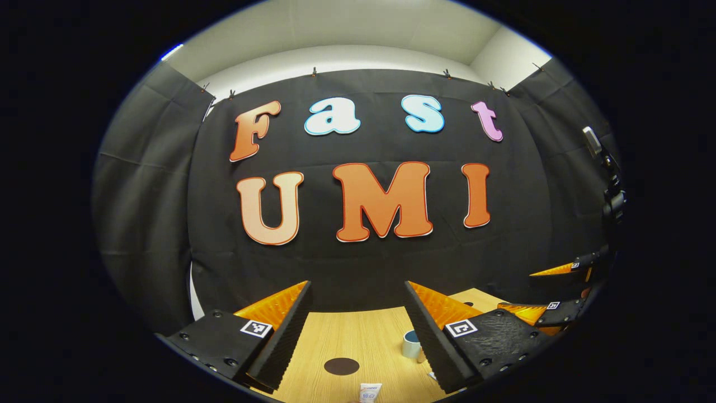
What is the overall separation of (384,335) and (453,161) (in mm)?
981

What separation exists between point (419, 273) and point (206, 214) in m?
1.20

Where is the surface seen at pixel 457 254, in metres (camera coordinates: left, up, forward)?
(-0.526, -0.297, 0.802)

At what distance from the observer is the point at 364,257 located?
2.579ft

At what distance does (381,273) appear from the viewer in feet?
2.59

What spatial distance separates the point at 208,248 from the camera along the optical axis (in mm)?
712

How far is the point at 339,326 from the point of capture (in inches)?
25.06

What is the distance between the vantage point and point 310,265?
0.78m

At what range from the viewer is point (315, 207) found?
0.78 metres

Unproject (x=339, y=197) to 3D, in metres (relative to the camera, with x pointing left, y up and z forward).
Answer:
(0.082, 0.036, 0.789)

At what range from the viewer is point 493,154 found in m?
0.83

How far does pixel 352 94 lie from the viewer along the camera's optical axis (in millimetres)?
816

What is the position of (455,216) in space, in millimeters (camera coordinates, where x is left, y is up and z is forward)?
(-489, -70, 797)

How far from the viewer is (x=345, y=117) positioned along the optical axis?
0.81 meters

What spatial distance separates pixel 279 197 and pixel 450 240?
0.87 m

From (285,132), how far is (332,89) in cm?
39.8

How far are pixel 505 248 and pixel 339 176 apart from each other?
43.68 inches

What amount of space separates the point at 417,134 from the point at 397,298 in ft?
3.13
